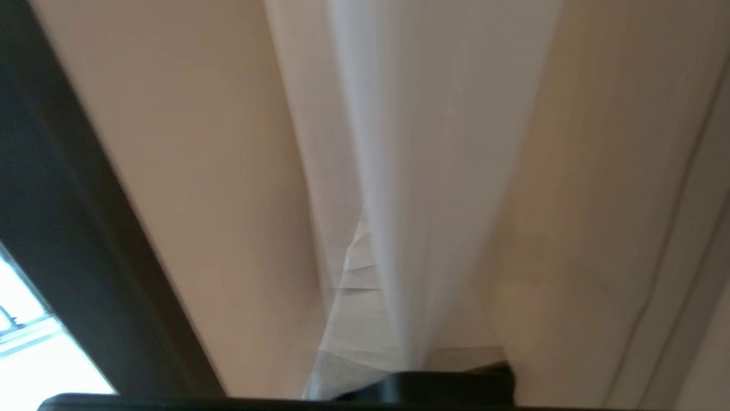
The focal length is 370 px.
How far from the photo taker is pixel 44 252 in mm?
257

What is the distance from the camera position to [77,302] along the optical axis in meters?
0.267

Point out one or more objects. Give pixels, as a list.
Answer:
- curtains (433,172)
